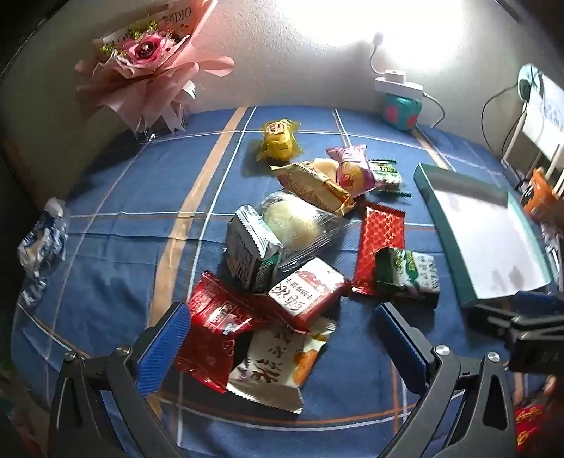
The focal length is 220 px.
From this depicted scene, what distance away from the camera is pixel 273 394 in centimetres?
13.3

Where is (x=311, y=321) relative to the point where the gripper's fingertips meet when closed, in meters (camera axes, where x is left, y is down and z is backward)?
(-0.023, 0.025, -0.021)

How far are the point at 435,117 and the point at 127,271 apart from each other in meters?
0.77

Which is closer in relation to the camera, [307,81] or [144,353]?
[144,353]

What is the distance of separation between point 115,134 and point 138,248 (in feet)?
1.71

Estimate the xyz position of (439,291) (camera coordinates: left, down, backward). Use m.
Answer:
(-0.148, 0.048, -0.159)

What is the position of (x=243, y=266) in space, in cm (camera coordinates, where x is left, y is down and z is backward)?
(3.1, 2.2, -18.1)

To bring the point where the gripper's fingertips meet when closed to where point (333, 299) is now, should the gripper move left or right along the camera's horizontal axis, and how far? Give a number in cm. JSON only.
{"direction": "right", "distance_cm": 4.2}

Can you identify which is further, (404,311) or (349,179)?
(349,179)

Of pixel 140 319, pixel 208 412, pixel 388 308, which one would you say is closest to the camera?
pixel 388 308

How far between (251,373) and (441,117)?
28.57 inches

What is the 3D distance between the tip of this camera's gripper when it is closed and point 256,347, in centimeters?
5.6

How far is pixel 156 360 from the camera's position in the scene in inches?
2.60

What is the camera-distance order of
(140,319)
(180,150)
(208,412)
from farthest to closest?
(180,150) > (140,319) > (208,412)

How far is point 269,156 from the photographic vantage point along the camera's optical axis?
1.030 ft

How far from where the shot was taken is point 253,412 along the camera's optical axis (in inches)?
5.34

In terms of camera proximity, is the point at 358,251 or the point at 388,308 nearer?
the point at 388,308

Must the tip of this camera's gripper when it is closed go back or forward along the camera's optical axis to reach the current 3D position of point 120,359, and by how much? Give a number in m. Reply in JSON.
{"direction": "back", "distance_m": 0.077}

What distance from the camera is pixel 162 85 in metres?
0.28

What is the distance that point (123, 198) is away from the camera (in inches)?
12.03

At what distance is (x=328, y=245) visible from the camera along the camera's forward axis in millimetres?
212

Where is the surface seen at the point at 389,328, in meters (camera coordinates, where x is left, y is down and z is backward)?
(-0.049, 0.040, -0.084)

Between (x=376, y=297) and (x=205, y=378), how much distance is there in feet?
0.53

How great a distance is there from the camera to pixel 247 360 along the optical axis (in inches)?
5.78

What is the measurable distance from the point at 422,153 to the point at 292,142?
268 millimetres

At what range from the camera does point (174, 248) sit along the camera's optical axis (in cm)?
23.6

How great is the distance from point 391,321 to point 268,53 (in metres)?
0.56
